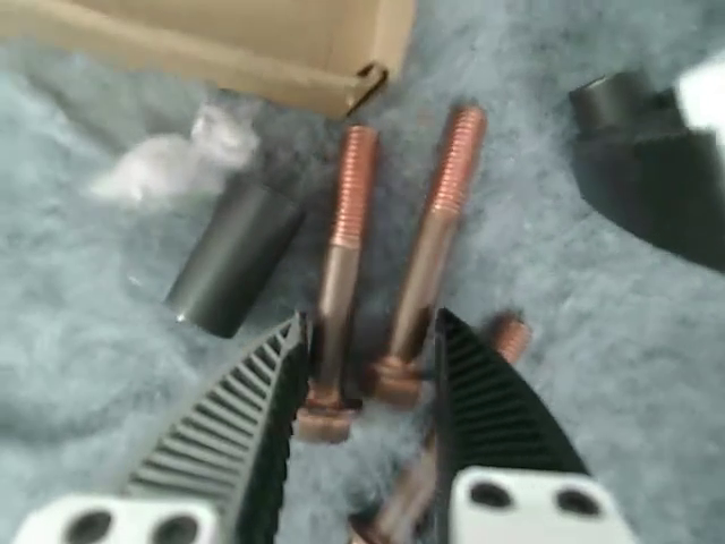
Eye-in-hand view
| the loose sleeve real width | 2 centimetres |
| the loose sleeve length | 3 centimetres |
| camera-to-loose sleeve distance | 11 centimetres |
